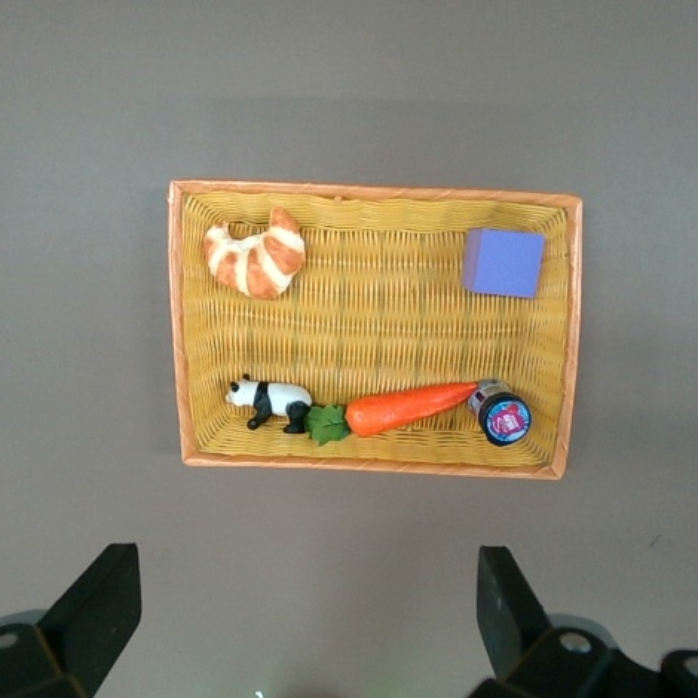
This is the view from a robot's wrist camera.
[request] the yellow tray how wide
No need to be exact.
[reply] 0.28 metres
[request] Can u tell how long the yellow tray is
No need to be exact.
[reply] 0.40 metres
[request] How far from the camera would you say the yellow tray is? No need to be exact.
[reply] 0.62 metres
